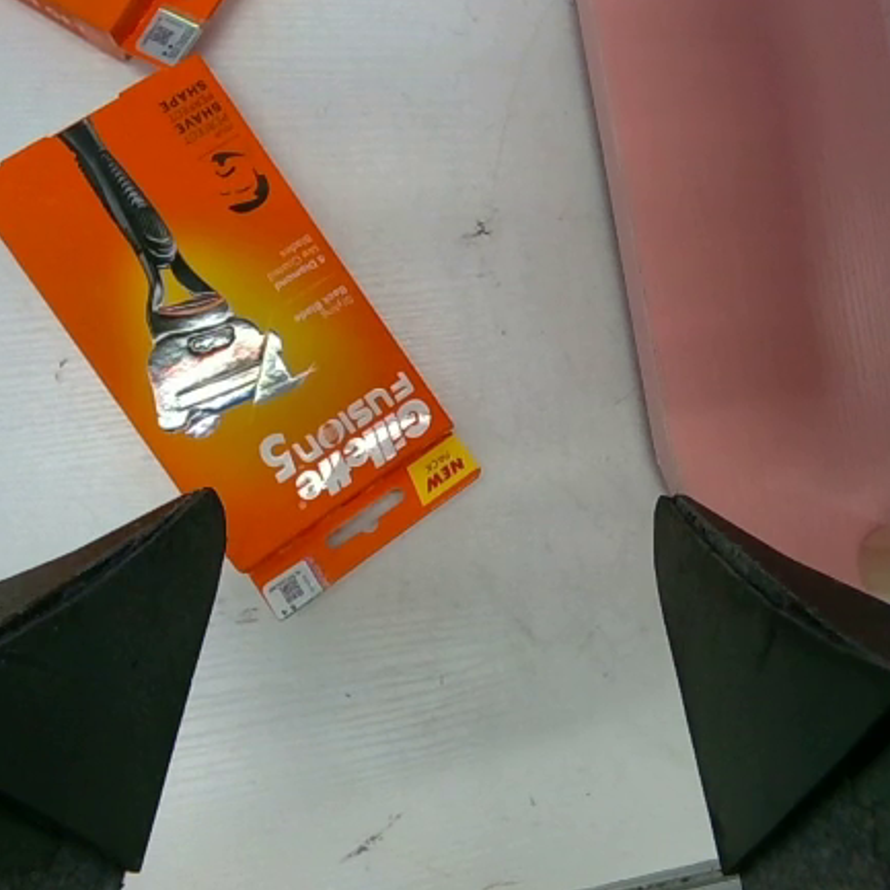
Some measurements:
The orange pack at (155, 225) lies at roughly 30.3 cm from the camera.
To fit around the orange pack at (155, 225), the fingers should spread 9.9 cm.
